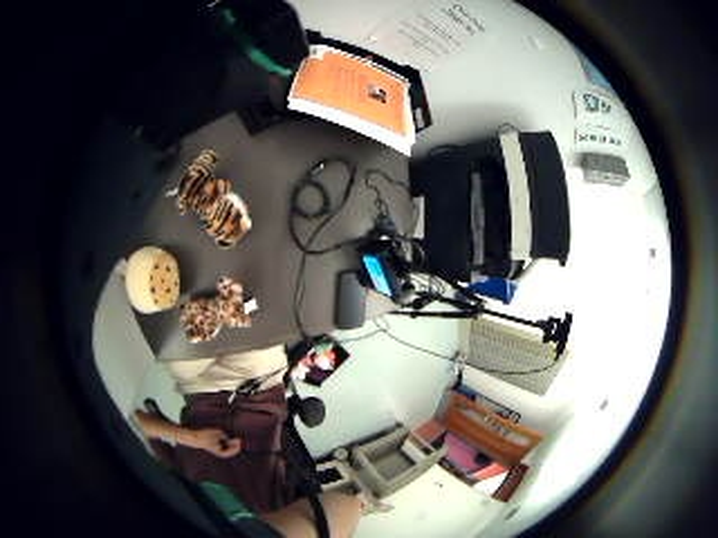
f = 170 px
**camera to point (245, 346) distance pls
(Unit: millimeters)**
300 millimeters

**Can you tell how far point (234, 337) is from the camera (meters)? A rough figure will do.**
0.29 meters

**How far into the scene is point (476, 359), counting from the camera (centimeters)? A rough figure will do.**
209 centimeters

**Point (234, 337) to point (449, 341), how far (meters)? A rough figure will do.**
2.73 meters

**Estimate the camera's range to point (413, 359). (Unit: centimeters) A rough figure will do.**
180 centimeters

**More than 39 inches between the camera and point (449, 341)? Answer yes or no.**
yes

